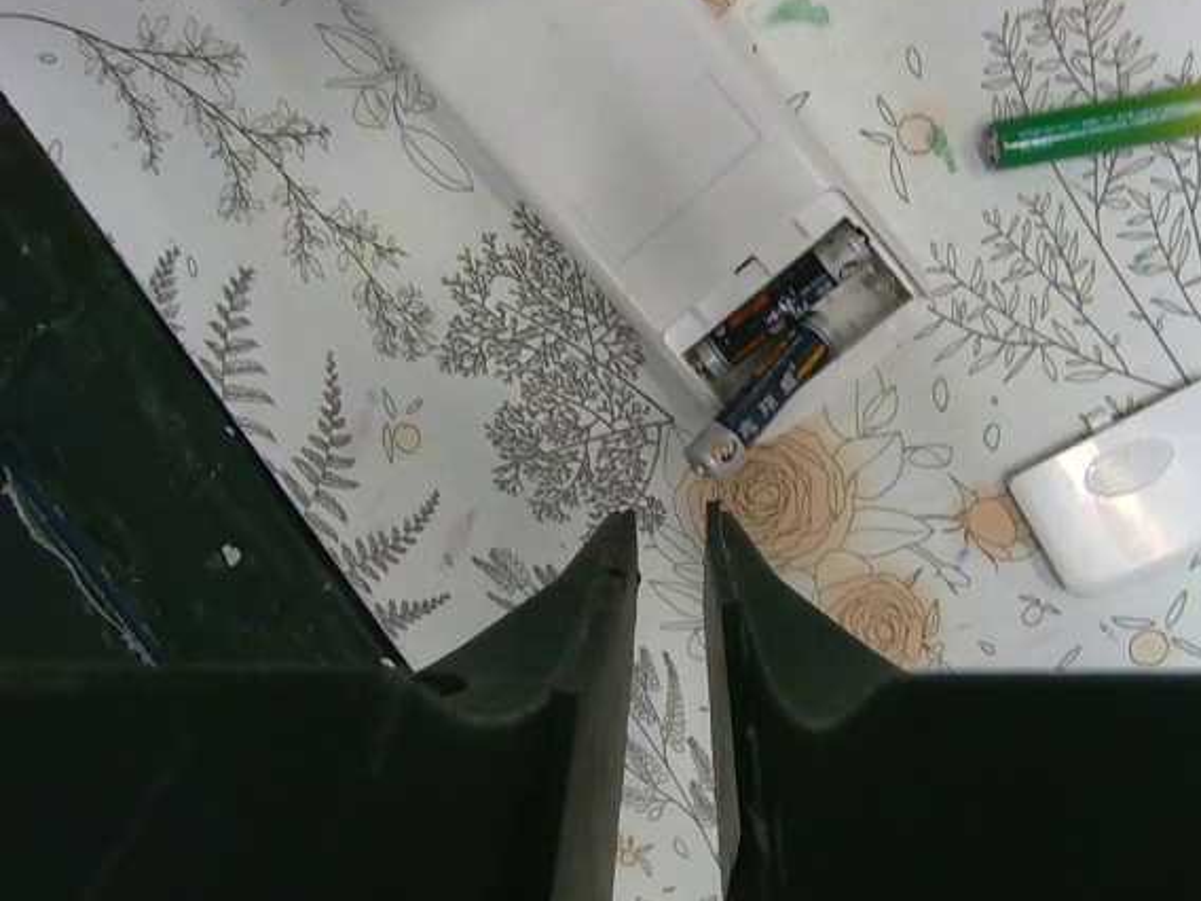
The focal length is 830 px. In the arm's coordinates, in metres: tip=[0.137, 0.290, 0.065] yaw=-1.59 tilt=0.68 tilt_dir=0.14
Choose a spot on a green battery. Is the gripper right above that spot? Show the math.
Green battery: pixel (1106, 123)
Where the gripper would land: (701, 457)
Gap right in the image ≈ 0.082 m
Gap up in the image ≈ 0.074 m
Image right, in the arm's axes = (cos(yaw), sin(yaw)) = (cos(-1.59), sin(-1.59)) = (-0.019, -1.000)
Image up, in the arm's axes = (-sin(yaw), cos(yaw)) = (1.000, -0.019)
Move = gap right * image right + gap up * image up = 0.082 * (-0.019, -1.000) + 0.074 * (1.000, -0.019) = (0.072, -0.083) m
Goal = tip + move = (0.137, 0.290) + (0.072, -0.083) = (0.209, 0.207) m
Distance to move = sqrt(0.072^2 + (-0.083)^2) = 0.110 m
Lined up (within 0.02 m)? 0.110 >= 0.02, so no
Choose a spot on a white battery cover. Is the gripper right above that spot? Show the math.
White battery cover: pixel (1138, 483)
Where the gripper would land: (701, 457)
Gap right in the image ≈ 0.097 m
Gap up in the image ≈ -0.002 m
Image right, in the arm's axes = (cos(yaw), sin(yaw)) = (cos(-1.59), sin(-1.59)) = (-0.019, -1.000)
Image up, in the arm's axes = (-sin(yaw), cos(yaw)) = (1.000, -0.019)
Move = gap right * image right + gap up * image up = 0.097 * (-0.019, -1.000) + (-0.002) * (1.000, -0.019) = (-0.004, -0.097) m
Goal = tip + move = (0.137, 0.290) + (-0.004, -0.097) = (0.133, 0.193) m
Distance to move = sqrt((-0.004)^2 + (-0.097)^2) = 0.097 m
Lined up (within 0.02 m)? 0.097 >= 0.02, so no
